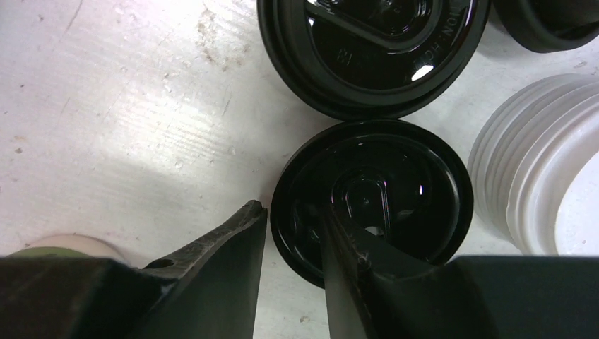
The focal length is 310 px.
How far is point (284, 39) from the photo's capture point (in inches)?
4.31

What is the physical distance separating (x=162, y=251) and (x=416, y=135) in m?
0.139

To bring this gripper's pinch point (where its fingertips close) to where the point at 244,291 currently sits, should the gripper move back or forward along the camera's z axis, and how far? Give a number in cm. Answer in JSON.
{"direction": "back", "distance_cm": 4.6}

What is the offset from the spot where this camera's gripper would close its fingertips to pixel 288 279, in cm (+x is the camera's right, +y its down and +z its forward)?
(-0.2, 4.6, 2.8)

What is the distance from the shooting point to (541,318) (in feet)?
0.097

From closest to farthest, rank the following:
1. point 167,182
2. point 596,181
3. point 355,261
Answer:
point 355,261 < point 596,181 < point 167,182

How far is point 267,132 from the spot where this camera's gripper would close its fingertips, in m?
0.037

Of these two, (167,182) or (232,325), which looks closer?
(232,325)

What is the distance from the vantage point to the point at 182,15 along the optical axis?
125mm

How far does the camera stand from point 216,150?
14.6cm

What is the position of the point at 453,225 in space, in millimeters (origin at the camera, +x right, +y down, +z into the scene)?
(71, 26, 138)

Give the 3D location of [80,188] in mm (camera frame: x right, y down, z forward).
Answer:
(-104, 10, 146)

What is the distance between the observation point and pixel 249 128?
0.144 metres

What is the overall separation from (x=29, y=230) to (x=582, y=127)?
0.248 meters

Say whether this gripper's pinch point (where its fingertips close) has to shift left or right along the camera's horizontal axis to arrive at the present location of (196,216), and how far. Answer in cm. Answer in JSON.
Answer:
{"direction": "left", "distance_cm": 4.9}

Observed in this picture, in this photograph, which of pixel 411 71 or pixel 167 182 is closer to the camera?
pixel 411 71

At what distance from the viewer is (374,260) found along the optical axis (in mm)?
76

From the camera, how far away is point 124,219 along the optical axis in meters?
0.154

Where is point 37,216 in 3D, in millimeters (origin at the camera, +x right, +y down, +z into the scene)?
(-128, 23, 149)

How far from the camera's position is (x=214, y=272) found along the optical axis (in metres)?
0.068

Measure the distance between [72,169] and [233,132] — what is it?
0.078m

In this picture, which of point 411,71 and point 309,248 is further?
point 309,248

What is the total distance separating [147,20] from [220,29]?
29mm

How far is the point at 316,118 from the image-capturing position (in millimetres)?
145

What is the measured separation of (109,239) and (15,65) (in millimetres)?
88

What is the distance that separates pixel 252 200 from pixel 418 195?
0.252 ft

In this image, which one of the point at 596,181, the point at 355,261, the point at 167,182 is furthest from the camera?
the point at 167,182
